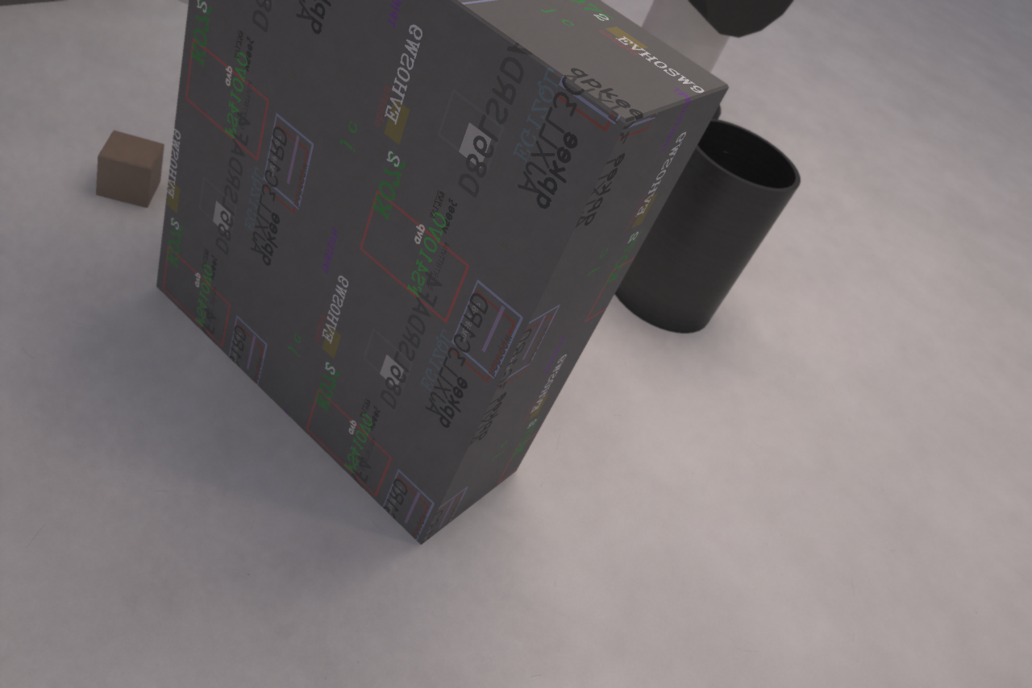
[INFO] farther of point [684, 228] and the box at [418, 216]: point [684, 228]
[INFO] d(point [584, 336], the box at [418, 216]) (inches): 3.4
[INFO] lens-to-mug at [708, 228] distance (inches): 18.7
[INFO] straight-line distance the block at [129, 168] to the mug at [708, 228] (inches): 11.6
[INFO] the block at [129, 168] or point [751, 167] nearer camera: block at [129, 168]
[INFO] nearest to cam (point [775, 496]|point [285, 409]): point [285, 409]
